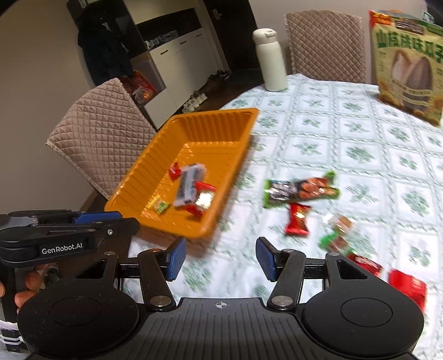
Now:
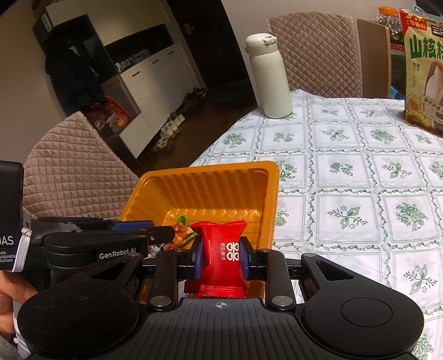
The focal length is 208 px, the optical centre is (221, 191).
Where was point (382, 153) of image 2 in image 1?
[348, 117]
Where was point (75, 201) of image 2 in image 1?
[105, 150]
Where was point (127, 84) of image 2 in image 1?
[155, 61]
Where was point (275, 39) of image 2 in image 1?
[275, 33]
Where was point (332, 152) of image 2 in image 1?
[307, 113]
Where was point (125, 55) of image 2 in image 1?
[155, 34]
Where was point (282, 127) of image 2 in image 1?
[276, 97]
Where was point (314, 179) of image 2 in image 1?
[289, 128]
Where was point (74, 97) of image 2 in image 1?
[105, 69]
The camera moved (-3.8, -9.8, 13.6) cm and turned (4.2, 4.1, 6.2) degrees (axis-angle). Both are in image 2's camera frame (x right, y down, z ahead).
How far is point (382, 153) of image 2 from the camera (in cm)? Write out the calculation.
Same point in image 1: (348, 117)
Lens distortion: too large to triangulate
Estimated depth: about 26.5 cm
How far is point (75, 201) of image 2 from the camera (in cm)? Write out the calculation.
Same point in image 1: (105, 150)
Lens distortion: too large to triangulate
Estimated depth: about 61.4 cm
